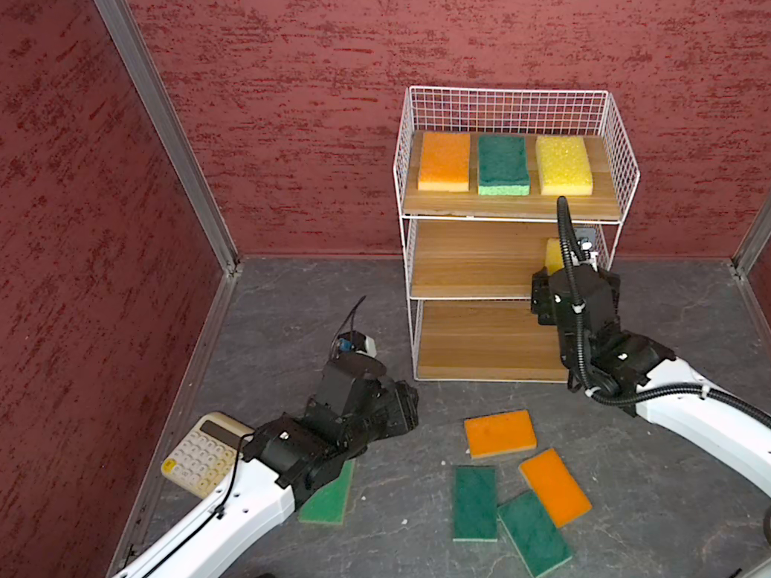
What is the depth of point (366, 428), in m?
0.649
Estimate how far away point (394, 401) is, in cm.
70.2
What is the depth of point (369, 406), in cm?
61.1
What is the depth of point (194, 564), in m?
0.449
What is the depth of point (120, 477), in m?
0.894
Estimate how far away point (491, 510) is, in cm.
86.9
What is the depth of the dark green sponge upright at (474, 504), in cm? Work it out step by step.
Actual size ~ 11.7 cm
Opposite edges: (474, 466), (474, 542)
Size in pixels = 542 - 466 = 76 px
Focal length ~ 540 px
Depth = focal length * actual size / size in pixels = 540 * 11.7 / 76 = 83.1 cm
